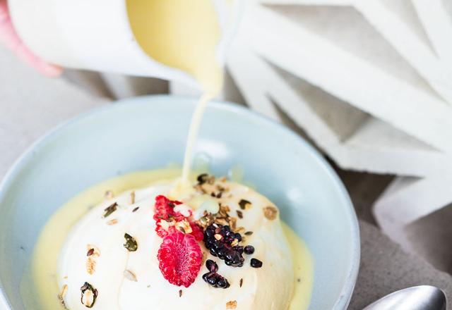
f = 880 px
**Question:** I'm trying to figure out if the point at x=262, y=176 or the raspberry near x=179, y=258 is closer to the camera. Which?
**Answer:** The raspberry near x=179, y=258

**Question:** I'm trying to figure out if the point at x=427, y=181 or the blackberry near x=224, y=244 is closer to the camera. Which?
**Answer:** The blackberry near x=224, y=244

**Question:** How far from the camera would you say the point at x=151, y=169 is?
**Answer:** ~43.6 centimetres

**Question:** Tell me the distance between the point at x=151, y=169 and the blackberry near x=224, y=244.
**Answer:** ~9.0 centimetres

